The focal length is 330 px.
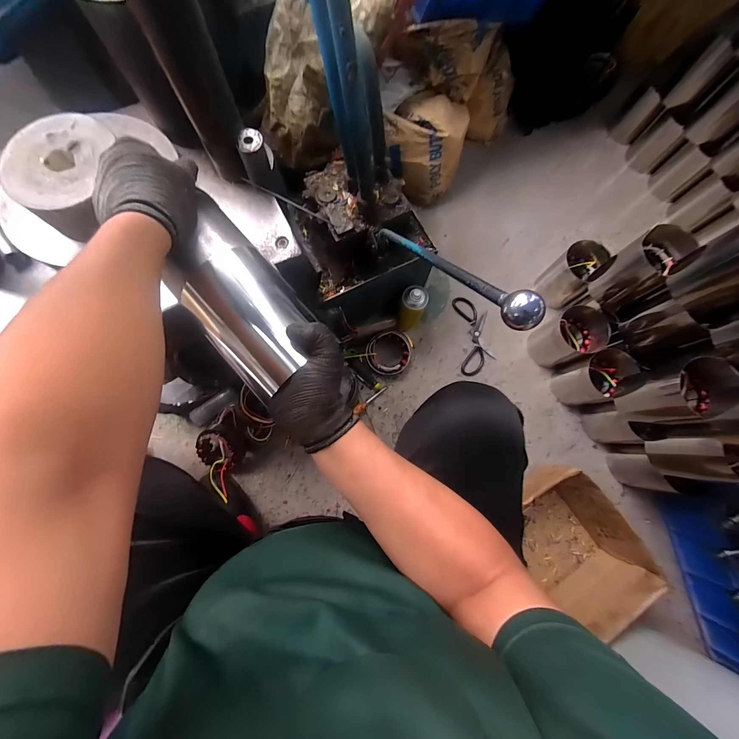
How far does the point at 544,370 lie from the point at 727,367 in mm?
378

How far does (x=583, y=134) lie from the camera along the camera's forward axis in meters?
1.094

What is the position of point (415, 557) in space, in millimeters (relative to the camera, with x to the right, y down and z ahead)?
(47, 192, 333)

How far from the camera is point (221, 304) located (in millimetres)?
374

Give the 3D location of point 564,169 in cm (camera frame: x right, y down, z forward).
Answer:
(65.0, -66.7, 108.5)

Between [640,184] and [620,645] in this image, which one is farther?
[640,184]

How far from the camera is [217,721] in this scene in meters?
0.193

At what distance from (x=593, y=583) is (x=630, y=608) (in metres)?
0.075

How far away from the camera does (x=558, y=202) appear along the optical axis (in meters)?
1.026

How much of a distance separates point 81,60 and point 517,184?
1.086 meters

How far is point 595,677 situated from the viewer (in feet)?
0.684

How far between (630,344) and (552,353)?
160 millimetres

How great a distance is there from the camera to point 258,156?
473 mm

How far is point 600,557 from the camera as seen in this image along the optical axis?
0.768m

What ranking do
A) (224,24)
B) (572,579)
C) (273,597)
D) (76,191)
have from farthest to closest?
(572,579), (224,24), (76,191), (273,597)

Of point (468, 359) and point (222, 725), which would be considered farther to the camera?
point (468, 359)

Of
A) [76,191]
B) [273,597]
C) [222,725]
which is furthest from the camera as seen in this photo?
[76,191]

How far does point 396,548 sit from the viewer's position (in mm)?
341

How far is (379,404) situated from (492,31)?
3.295 ft

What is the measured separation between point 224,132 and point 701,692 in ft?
3.550

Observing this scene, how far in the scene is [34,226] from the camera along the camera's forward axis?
0.500m

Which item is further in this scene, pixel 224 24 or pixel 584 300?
pixel 584 300

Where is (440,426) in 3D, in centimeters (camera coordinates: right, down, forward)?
(9.1, 7.4, 42.1)
